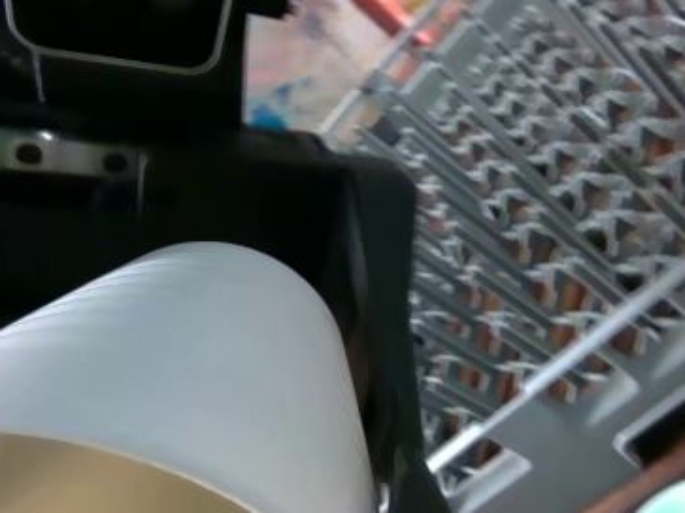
Need to know the nearer one: the surface at (346, 125) or the surface at (342, 63).
Answer: the surface at (346, 125)
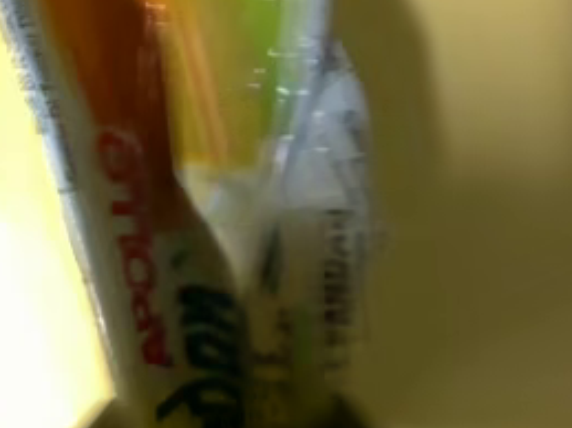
Need to know the nearer one: the surface at (531, 98) or the surface at (38, 60).
Answer: the surface at (38, 60)
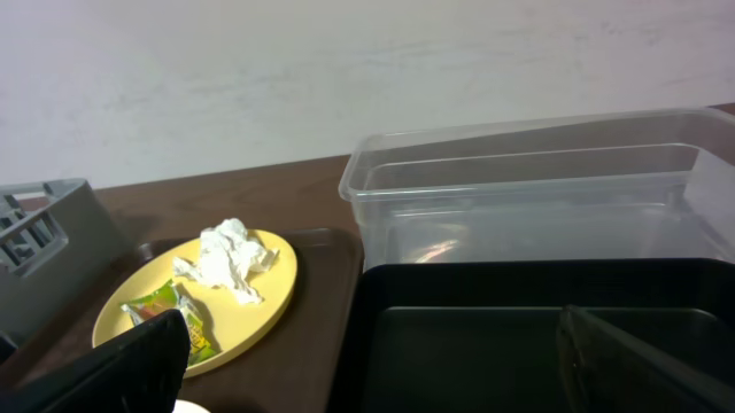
Need to know the nearer one: the surface at (163, 212) or the surface at (59, 341).
Answer: the surface at (59, 341)
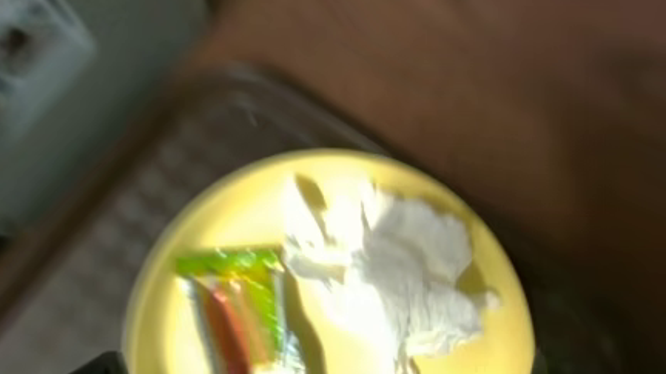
Need to know the nearer one: the surface at (548, 51) or the surface at (76, 145).
Answer: the surface at (76, 145)
